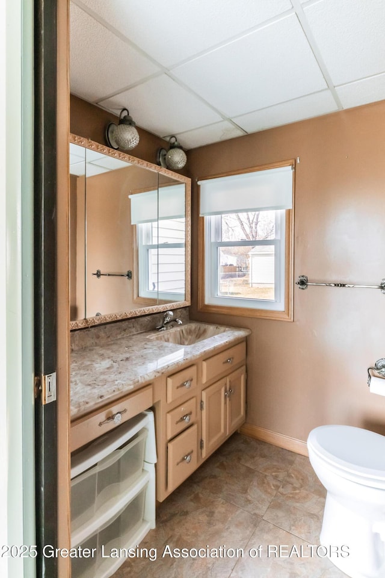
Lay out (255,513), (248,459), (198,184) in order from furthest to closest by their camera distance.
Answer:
(198,184) → (248,459) → (255,513)

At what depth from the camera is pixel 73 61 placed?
4.58 ft

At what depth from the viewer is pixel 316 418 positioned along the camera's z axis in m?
2.06

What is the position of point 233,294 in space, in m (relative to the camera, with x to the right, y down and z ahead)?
(0.33, 0.05, 2.42)

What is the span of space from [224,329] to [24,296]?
173cm

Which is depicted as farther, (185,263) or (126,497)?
(185,263)

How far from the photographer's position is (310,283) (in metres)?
2.03

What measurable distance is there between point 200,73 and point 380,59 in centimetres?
84

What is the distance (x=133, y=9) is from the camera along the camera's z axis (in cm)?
113

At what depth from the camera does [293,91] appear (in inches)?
65.4

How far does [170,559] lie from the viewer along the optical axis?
1360 millimetres

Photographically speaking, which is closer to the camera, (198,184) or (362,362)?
(362,362)

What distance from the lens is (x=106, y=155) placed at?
1.80m

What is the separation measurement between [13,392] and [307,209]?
1949 mm

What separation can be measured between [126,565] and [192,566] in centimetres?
30

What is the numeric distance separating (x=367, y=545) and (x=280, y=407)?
94 centimetres

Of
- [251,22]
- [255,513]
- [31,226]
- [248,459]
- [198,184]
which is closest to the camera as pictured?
[31,226]

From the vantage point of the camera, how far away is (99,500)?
47.7 inches

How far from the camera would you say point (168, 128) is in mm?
2104

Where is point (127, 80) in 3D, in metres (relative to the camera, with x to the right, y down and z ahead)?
(-0.34, -1.08, 1.55)

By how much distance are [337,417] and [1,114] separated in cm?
228

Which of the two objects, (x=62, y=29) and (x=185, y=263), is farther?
(x=185, y=263)

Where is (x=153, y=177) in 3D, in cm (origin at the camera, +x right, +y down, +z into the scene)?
(-28, -81, 217)
